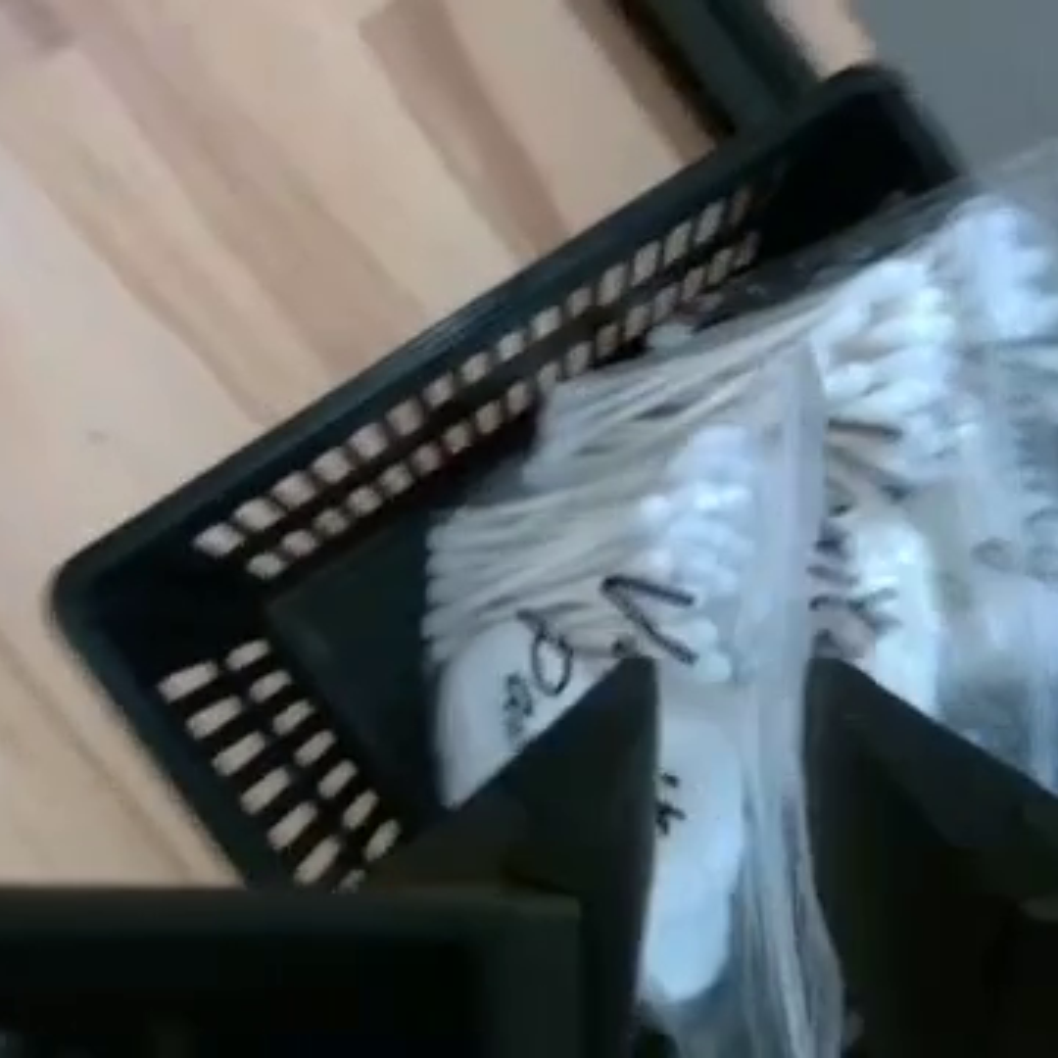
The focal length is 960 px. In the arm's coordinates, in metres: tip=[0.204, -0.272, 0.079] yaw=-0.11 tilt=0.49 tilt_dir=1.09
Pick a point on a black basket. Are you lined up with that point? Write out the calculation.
Black basket: at (257, 636)
Spot straight below the gripper: (681, 680)
Error right in the picture ≈ -0.067 m
Error up in the picture ≈ 0.006 m
Picture right, in the arm's axes = (cos(yaw), sin(yaw)) = (cos(-0.11), sin(-0.11)) = (0.994, -0.110)
Picture up, in the arm's axes = (-sin(yaw), cos(yaw)) = (0.110, 0.994)
Move = error right · picture right + error up · picture up = -0.067 · (0.994, -0.110) + 0.006 · (0.110, 0.994) = (-0.066, 0.013) m
Goal = tip + move = (0.204, -0.272) + (-0.066, 0.013) = (0.138, -0.259) m
Length of the move = √((-0.066)² + 0.013²) = 0.067 m
Lined up (within 0.02 m)? 0.067 ≥ 0.02, so no
